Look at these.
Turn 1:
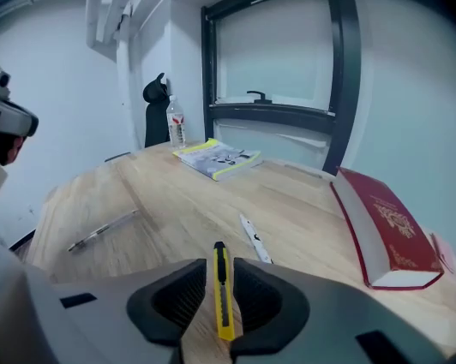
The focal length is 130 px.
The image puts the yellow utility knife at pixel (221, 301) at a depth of 0.092 m.
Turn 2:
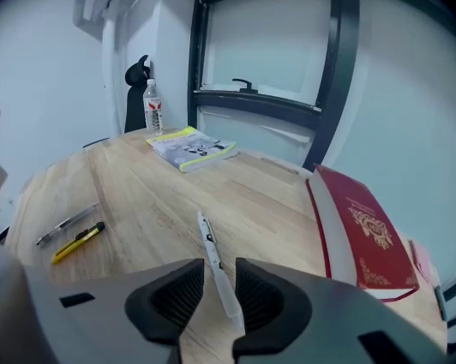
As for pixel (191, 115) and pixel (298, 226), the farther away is pixel (191, 115).
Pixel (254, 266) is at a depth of 0.085 m.
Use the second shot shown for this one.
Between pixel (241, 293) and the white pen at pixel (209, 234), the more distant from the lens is the white pen at pixel (209, 234).
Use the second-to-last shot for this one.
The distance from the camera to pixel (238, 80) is 0.804 m.
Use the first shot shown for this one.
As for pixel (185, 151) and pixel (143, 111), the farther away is pixel (143, 111).
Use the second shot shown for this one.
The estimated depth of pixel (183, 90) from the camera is 0.844 m.
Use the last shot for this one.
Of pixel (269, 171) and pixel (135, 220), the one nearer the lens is pixel (135, 220).
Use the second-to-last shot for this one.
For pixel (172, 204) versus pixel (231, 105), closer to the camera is pixel (172, 204).
